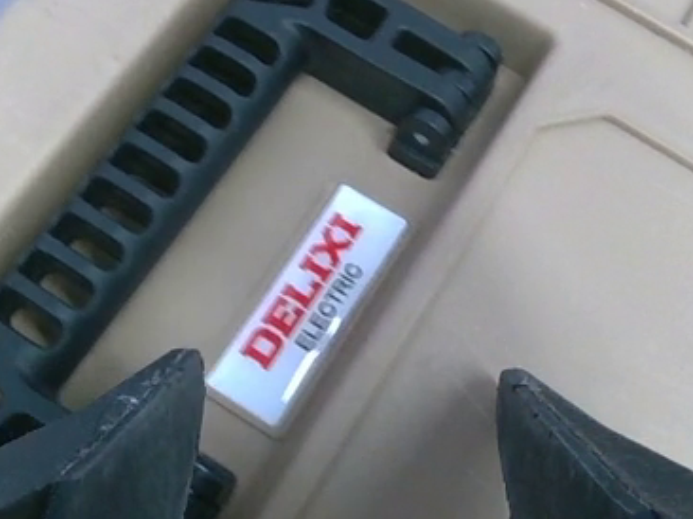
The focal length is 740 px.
**Please determine how far apart pixel <199, 57> and pixel <394, 95> are. (Unit: millimetres) Roughly is fine.**
roughly 45 mm

**Estimate how far from the lens pixel <228, 281> is. (Unit: millimetres) Roughly is fine.**
roughly 166 mm

**Estimate the camera's range to pixel <614, 243>. (Unit: millimetres) Roughly is fine.**
roughly 166 mm

**Report the depth value at pixel <394, 95>. (Unit: millimetres) Roughly is fine.**
roughly 174 mm

**What is the Euclidean distance between pixel <426, 300> and pixel <614, 243>, in millimetres? Roughly is fine.**
roughly 46 mm

**How far away from the viewer does pixel <426, 300> sit, in millimetres? Roughly is fine.**
roughly 156 mm

